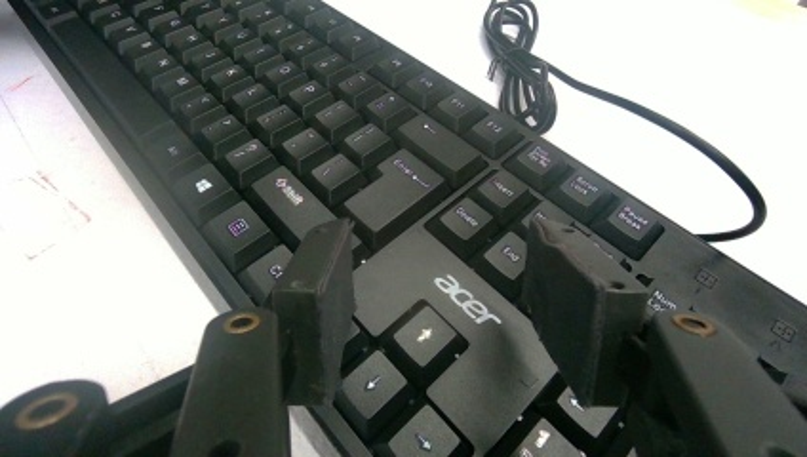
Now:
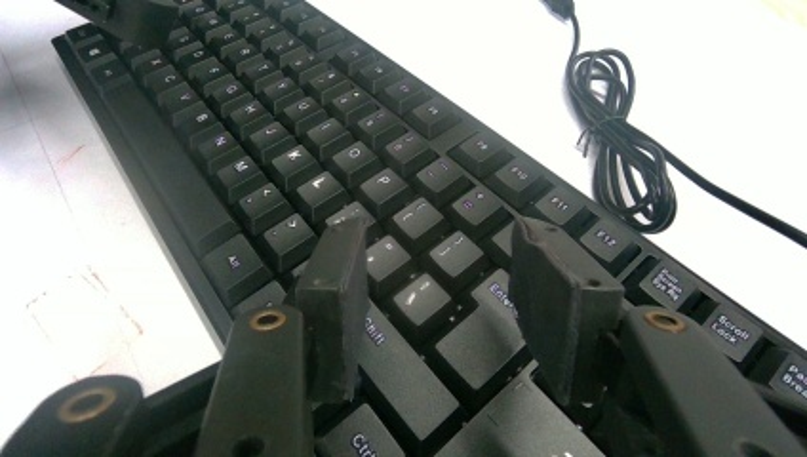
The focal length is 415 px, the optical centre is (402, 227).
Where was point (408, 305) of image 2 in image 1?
[322, 175]
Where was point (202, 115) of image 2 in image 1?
[147, 43]
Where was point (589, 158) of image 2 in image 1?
[495, 83]
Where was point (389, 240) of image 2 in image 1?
[309, 131]
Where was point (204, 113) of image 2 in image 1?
[149, 41]
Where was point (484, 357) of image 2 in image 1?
[383, 209]
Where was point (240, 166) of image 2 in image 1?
[181, 81]
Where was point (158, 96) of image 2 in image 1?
[105, 28]
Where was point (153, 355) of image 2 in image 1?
[99, 236]
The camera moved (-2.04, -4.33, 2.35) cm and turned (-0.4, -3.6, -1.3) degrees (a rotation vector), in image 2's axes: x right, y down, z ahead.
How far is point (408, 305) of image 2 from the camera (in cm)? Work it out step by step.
Match in image 1: (322, 175)
Lens distortion: small
Without the rotation = (322, 175) rotated by (0.4, 3.6, 1.3) degrees = (350, 171)
Parallax in y = 171 - 305 = -134 px
Pixels from centre = 171 - 227 = -56 px
Depth = (focal length × move down - pixels from centre × move ahead) / parallax = (415 × (-4.33) - (-56) × 2.35) / (-134) = (-1796.95 - (-131.6)) / (-134) = -1665.35 / (-134) = 12.4 cm
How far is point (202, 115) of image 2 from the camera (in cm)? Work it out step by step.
Match in image 1: (147, 43)
Lens distortion: small
Without the rotation = (147, 43) rotated by (0.4, 3.6, 1.3) degrees = (185, 41)
Parallax in y = 41 - 115 = -74 px
Pixels from centre = 41 - 227 = -186 px
Depth = (focal length × move down - pixels from centre × move ahead) / parallax = (415 × (-4.33) - (-186) × 2.35) / (-74) = (-1796.95 - (-437.1)) / (-74) = -1359.85 / (-74) = 18.4 cm
